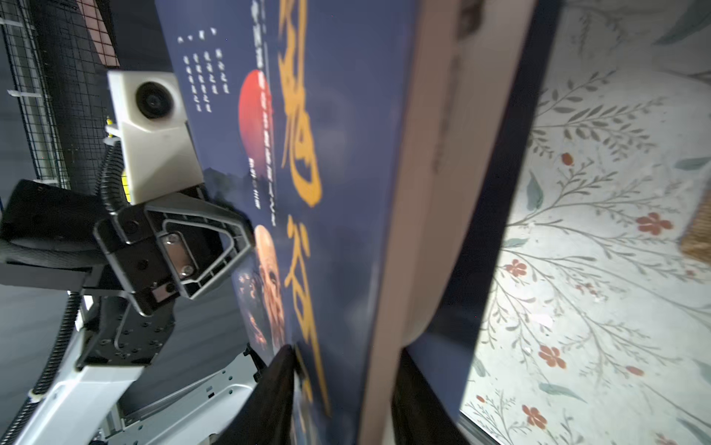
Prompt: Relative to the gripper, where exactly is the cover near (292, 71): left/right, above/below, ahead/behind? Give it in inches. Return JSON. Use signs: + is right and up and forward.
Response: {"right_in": -0.5, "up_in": 3.6, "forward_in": 0.2}

